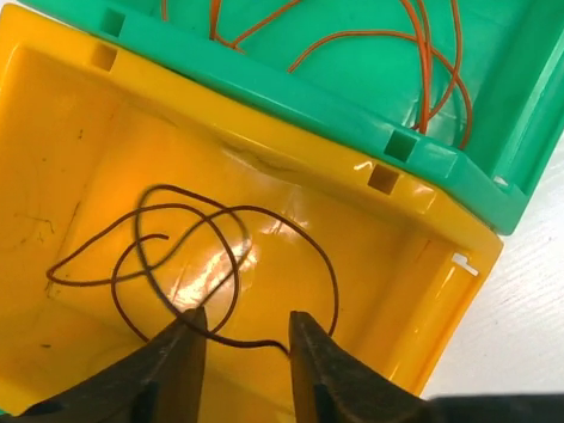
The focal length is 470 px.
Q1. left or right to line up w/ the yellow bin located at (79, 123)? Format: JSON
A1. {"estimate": "left"}

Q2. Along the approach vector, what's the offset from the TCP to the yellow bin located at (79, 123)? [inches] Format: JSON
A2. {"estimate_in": 2.8}

